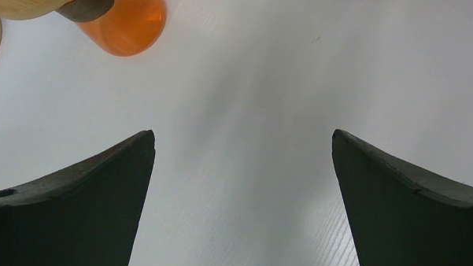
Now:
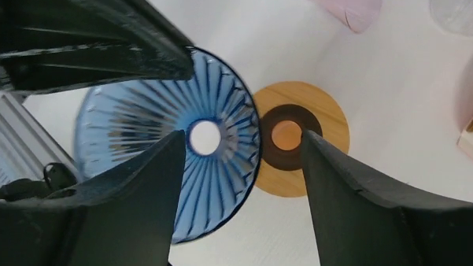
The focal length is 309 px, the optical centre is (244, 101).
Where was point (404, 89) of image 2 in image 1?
out of view
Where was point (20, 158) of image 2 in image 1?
out of view
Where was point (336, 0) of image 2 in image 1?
out of view
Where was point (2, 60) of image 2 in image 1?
moved
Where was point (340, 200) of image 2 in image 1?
on the gripper
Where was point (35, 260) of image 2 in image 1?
on the gripper
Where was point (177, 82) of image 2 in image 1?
out of view
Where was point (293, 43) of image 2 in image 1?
out of view
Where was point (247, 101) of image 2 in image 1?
out of view
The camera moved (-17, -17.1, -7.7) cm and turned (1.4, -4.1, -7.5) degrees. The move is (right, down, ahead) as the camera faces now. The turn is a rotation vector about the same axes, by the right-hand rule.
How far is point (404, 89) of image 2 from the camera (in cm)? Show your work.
Same point in image 1: out of view, so can't triangulate
Depth by eye ~ 43.1 cm
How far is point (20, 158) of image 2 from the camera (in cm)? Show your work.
Same point in image 1: out of view, so can't triangulate
Depth by eye ~ 57.1 cm
